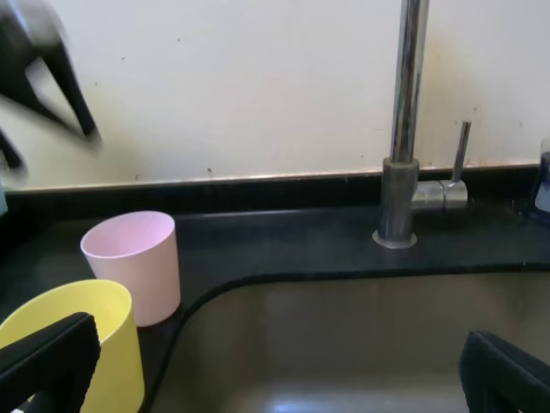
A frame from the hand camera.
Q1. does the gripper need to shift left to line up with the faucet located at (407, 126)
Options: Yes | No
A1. No

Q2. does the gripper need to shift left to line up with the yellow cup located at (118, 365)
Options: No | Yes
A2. Yes

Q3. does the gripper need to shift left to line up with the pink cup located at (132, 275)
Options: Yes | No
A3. Yes

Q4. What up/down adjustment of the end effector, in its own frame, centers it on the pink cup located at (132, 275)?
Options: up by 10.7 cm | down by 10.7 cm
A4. down by 10.7 cm

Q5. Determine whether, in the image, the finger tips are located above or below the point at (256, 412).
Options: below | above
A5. above

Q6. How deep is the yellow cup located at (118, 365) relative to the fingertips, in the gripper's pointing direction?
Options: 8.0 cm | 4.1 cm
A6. 8.0 cm

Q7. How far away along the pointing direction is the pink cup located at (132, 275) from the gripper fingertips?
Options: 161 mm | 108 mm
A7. 161 mm

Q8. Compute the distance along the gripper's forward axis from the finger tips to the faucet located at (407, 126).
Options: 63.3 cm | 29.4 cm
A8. 29.4 cm

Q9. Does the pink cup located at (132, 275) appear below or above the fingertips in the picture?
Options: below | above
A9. above

